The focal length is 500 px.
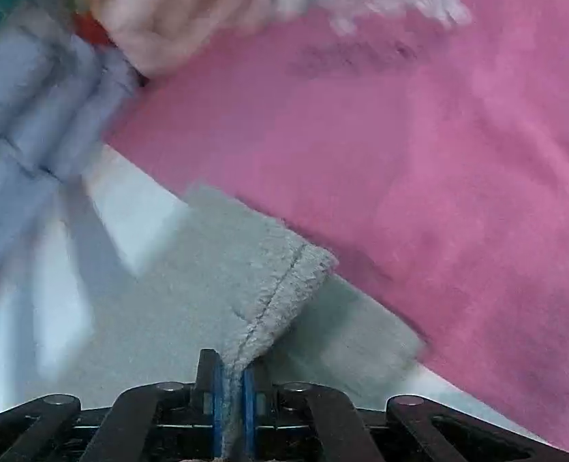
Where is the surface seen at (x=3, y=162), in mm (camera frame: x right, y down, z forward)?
(-476, -120, 767)

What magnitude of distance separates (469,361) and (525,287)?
0.092 feet

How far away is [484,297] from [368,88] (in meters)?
0.19

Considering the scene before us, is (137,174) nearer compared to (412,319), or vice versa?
(412,319)

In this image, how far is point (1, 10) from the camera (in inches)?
55.29

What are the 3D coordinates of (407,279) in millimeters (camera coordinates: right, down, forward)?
(44, 17, 176)

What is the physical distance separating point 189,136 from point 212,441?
1.393ft

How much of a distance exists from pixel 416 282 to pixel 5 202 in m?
0.80

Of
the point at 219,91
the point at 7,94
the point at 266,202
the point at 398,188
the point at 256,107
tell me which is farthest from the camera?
the point at 7,94

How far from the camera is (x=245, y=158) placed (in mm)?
356

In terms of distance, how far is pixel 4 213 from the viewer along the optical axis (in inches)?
30.41

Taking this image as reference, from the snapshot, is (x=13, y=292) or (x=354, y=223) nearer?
(x=354, y=223)

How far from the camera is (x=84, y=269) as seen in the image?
44.1 centimetres

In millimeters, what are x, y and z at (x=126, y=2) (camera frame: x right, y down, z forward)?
(-252, -380, 748)

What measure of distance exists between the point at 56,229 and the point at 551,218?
2.050ft

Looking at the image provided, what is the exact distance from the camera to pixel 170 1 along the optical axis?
30.17 inches

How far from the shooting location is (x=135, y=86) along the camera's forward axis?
2.726 feet

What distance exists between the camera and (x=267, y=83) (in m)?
0.43

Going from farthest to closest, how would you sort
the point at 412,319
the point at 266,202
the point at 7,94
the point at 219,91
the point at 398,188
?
1. the point at 7,94
2. the point at 219,91
3. the point at 266,202
4. the point at 398,188
5. the point at 412,319

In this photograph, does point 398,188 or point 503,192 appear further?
point 398,188

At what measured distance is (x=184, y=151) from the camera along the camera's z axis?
0.46 meters

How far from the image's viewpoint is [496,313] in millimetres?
142
